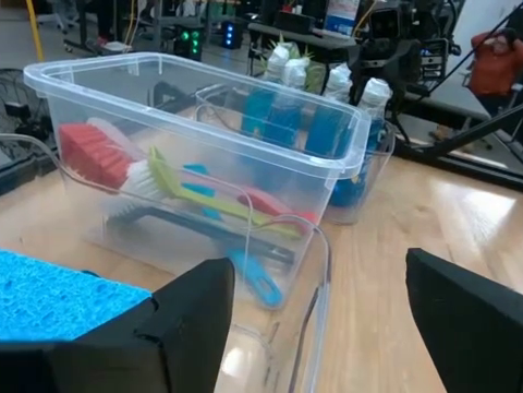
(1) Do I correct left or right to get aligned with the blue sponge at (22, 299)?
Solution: Left
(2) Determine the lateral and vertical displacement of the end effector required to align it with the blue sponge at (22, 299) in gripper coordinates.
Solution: Left 5.9 inches and down 2.3 inches
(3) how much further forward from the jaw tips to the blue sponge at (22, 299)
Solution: 2.4 inches
